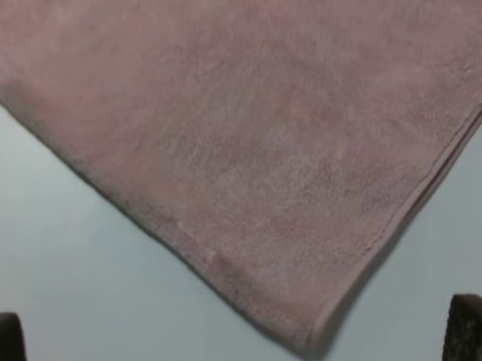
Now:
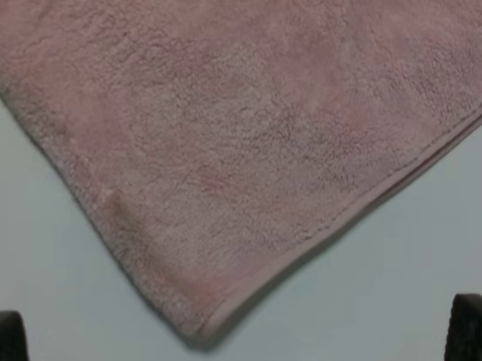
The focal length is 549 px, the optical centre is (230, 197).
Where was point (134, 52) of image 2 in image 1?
[204, 154]
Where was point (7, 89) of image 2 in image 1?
[126, 201]
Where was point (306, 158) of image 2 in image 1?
[347, 192]
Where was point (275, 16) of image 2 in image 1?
[292, 103]
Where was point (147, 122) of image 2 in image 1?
[226, 198]
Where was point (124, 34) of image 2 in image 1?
[194, 145]
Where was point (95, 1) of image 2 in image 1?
[169, 129]
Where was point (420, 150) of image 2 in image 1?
[432, 163]
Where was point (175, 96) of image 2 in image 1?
[240, 175]
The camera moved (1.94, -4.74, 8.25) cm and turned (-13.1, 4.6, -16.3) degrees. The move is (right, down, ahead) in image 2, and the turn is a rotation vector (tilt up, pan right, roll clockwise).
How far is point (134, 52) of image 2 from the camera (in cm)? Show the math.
Match in image 1: (204, 154)
Lens distortion: small
Without the rotation = (204, 154) rotated by (13.1, -4.6, 16.3) degrees = (190, 12)
Shift in x = 190 - 134 = 56 px
Pixels from centre = 190 - 230 = -40 px
Depth = (focal length · move right - pixels from centre · move ahead) / shift = (549 · 1.94 - (-40) · 8.25) / 56 = (1065.06 - (-330)) / 56 = 1395.06 / 56 = 24.9 cm
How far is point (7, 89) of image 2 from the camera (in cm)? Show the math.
Match in image 1: (126, 201)
Lens distortion: small
Without the rotation = (126, 201) rotated by (13.1, -4.6, 16.3) degrees = (98, 36)
Shift in x = 98 - 7 = 91 px
Pixels from centre = 98 - 230 = -132 px
Depth = (focal length · move right - pixels from centre · move ahead) / shift = (549 · 1.94 - (-132) · 8.25) / 91 = (1065.06 - (-1089)) / 91 = 2154.06 / 91 = 23.7 cm
